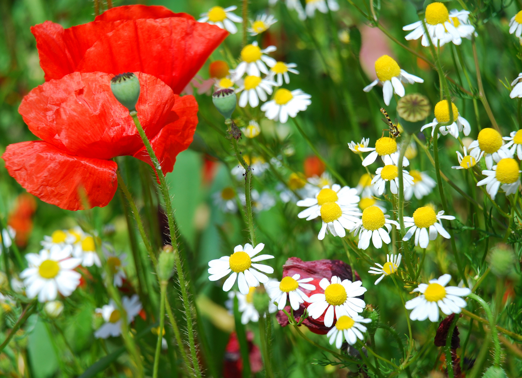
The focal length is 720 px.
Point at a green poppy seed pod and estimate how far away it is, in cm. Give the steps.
Location: (126, 89)
Edge pixels: (121, 74), (132, 110)
Size in the image = √((132 − 121)² + (110 − 74)²) = 38 px
Real size ≈ 1.2 cm
Depth = focal length × real size ÷ size in the image = 720 × 1.2 ÷ 38 = 22.7 cm
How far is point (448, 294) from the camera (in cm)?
23.5
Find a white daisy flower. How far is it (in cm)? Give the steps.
Location: (241, 267)
Edge pixels: (210, 274), (273, 258)
Size in the image = √((273 − 210)² + (274 − 258)²) = 65 px
Real size ≈ 2.3 cm
Depth = focal length × real size ÷ size in the image = 720 × 2.3 ÷ 65 = 25.5 cm
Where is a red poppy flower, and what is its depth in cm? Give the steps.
Location: (129, 44)
Edge pixels: (37, 46), (221, 41)
Size in the image = √((221 − 37)² + (46 − 41)²) = 184 px
Real size ≈ 7.1 cm
Depth = focal length × real size ÷ size in the image = 720 × 7.1 ÷ 184 = 27.8 cm
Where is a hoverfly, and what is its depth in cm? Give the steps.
Location: (390, 125)
Edge pixels: (381, 107), (396, 137)
Size in the image = √((396 − 381)² + (137 − 107)²) = 34 px
Real size ≈ 1.3 cm
Depth = focal length × real size ÷ size in the image = 720 × 1.3 ÷ 34 = 27.5 cm
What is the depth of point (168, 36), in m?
0.28
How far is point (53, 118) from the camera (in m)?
0.26
